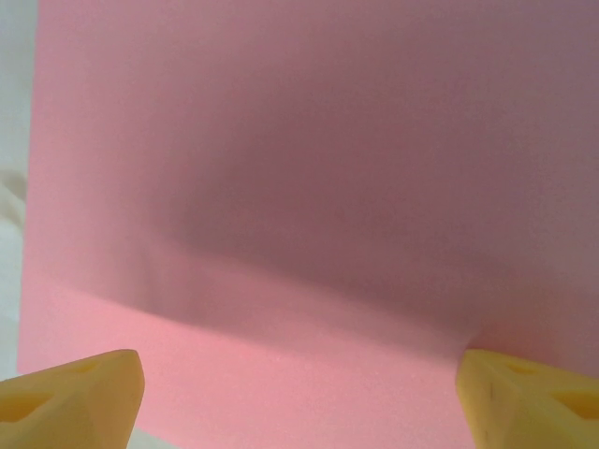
Compute the distance along the gripper's forward axis from the finger tips to the pink paper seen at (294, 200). Measure in m. 0.014
For pointing straight at the pink paper, is the needed shift up or down in the camera frame? up
Which way is the pink paper from the fingertips, left or right, and how far in m? left 0.002
